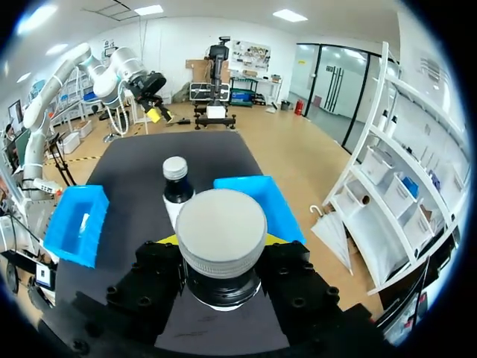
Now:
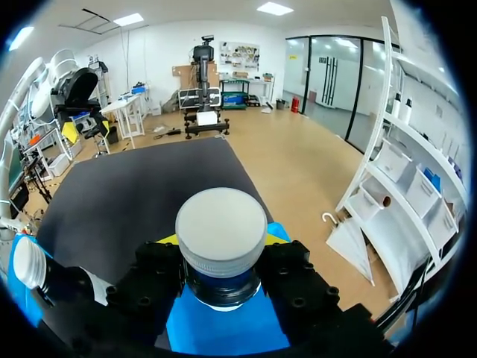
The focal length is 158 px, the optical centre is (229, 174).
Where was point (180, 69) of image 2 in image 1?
[193, 63]
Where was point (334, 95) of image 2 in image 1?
[336, 102]
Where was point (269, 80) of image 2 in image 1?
[277, 81]
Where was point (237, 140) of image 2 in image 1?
[242, 135]
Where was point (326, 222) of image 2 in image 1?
[312, 213]
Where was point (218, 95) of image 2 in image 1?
[227, 90]
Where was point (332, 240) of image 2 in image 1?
[316, 228]
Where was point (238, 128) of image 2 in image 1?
[243, 124]
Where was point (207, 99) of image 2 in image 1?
[218, 95]
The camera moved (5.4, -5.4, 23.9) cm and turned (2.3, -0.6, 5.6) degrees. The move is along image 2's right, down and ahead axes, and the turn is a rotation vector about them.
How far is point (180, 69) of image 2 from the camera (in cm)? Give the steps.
Match in image 1: (193, 63)
Lens distortion: too large to triangulate
Depth ≈ 302.9 cm
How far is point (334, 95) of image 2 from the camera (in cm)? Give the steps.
Match in image 1: (336, 102)
Lens distortion: too large to triangulate
Depth ≈ 256.5 cm
